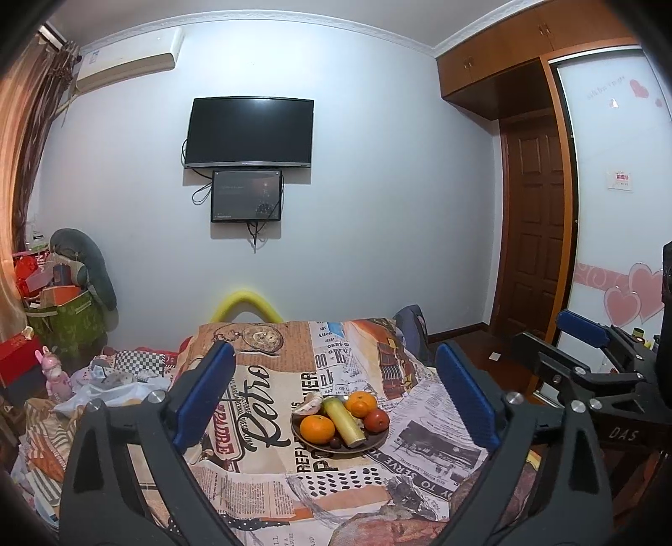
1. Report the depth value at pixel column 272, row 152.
Its depth is about 129.7 centimeters.
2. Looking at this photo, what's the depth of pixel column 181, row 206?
Looks like 124.9 centimeters.
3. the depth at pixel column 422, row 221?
I'd say 176.4 centimeters.
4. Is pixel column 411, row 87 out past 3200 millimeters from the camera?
no
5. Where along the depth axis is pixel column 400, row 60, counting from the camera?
Looks like 146.4 centimeters.
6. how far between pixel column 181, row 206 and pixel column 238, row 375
It comes to 111.9 centimeters.
